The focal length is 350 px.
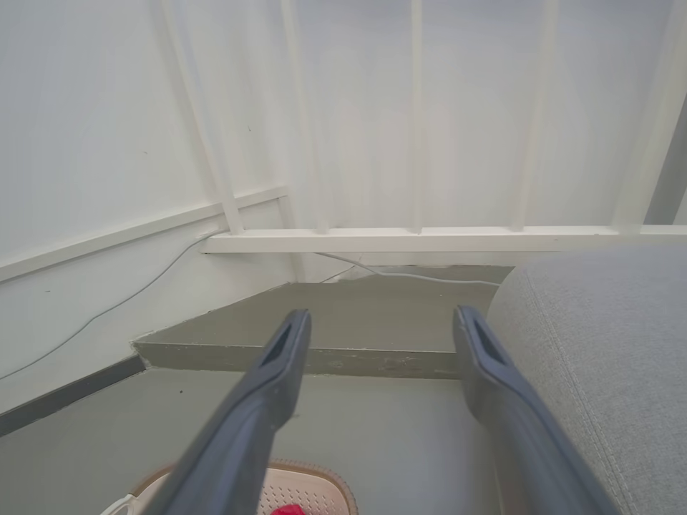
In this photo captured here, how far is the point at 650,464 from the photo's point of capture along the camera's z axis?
0.20m

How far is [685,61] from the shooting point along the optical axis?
1.594ft

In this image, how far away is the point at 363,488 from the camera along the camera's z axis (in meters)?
0.54

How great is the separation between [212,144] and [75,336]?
49.8cm

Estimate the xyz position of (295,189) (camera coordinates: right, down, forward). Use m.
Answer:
(-0.125, -0.175, 0.946)

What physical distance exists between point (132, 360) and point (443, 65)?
1.01 meters

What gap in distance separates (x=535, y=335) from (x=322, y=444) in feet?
1.47

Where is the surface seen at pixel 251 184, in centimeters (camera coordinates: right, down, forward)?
(-21.7, -17.0, 87.4)

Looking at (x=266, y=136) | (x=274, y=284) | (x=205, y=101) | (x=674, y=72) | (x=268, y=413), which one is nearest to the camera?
(x=268, y=413)

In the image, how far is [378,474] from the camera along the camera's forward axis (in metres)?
0.56

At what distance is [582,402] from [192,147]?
2.637 feet

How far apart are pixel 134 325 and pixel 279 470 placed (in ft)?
1.85

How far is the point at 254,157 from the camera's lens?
86.0 cm

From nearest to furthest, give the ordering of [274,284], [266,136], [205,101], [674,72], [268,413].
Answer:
[268,413] < [674,72] < [205,101] < [266,136] < [274,284]

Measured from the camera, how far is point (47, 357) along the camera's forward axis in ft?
2.45

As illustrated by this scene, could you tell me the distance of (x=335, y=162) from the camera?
98.8 centimetres

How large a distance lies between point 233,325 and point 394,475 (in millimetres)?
502

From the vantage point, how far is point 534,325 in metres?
0.36

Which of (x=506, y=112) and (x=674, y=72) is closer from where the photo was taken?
(x=674, y=72)

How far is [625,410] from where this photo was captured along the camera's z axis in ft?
0.77

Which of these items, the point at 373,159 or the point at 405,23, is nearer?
the point at 405,23

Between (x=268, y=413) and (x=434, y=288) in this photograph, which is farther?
(x=434, y=288)

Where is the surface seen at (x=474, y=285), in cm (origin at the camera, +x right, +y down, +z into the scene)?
(34.1, 7.2, 89.0)
